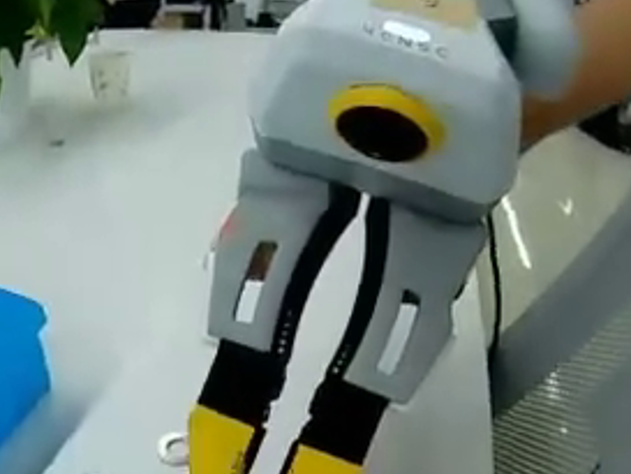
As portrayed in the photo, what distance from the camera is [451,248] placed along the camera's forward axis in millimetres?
151

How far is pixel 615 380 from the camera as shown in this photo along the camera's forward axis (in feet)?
0.790

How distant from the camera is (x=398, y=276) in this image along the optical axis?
0.491 feet

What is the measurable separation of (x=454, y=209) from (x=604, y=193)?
3728mm

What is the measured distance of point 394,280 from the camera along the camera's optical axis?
149 mm

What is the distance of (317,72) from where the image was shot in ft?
0.344

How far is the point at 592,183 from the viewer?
331.2 cm

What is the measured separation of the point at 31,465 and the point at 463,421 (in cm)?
23.3

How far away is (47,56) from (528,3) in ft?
4.248

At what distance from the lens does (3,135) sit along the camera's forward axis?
22.19 inches

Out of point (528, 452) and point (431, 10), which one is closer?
point (431, 10)

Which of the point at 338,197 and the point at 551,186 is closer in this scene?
the point at 338,197

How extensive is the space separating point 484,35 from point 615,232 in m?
0.214

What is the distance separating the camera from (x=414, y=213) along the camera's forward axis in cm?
15.3

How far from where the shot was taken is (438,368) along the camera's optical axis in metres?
0.292

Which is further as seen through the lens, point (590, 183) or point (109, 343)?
point (590, 183)

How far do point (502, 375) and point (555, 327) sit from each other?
0.053 meters

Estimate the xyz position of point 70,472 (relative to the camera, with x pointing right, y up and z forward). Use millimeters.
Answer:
(-112, -111, 188)

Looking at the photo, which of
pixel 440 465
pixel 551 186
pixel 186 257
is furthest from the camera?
pixel 551 186

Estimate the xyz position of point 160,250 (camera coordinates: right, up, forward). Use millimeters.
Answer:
(-120, -10, 366)

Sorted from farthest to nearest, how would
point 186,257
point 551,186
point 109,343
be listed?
point 551,186 > point 186,257 > point 109,343

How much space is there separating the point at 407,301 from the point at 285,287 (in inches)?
1.53

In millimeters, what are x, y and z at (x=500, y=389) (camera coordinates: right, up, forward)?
(132, -101, 310)
